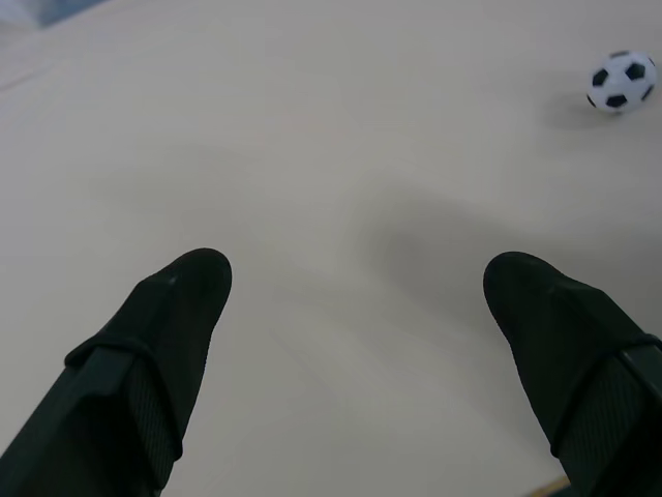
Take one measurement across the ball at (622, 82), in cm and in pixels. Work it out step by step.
Physical size ≈ 2.2 cm
Opposite edges: (602, 65), (643, 101)
Apparent size = √((643 − 602)² + (101 − 65)²) = 55 px
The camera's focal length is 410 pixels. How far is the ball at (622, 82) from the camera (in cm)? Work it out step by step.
Distance from the camera = focal length × physical size ÷ apparent size = 410 × 2.2 ÷ 55 = 16.4 cm
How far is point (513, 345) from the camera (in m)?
0.089
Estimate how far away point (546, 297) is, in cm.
7.8
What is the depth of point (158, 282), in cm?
7.6
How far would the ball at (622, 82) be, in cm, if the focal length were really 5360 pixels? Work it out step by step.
Distance from the camera = focal length × physical size ÷ apparent size = 5360 × 2.2 ÷ 55 = 214.4 cm
